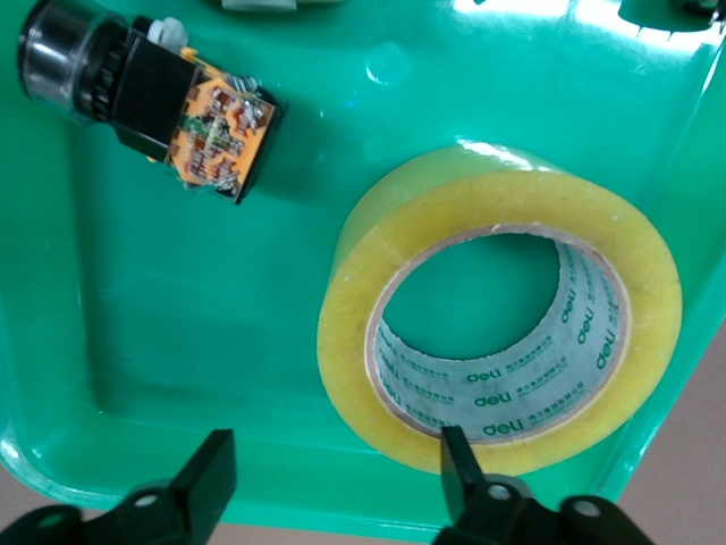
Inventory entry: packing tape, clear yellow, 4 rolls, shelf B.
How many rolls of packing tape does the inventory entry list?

The entry lists 4 rolls of packing tape.

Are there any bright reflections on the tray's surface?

Yes, near the top right.

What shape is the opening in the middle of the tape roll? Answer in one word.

Round

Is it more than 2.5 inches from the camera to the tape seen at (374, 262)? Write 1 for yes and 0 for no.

1

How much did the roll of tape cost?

Can't tell from the photo.

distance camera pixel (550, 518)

about 4.2 inches

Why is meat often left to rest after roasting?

Resting helps the meat hold on to its juices when it is cut.

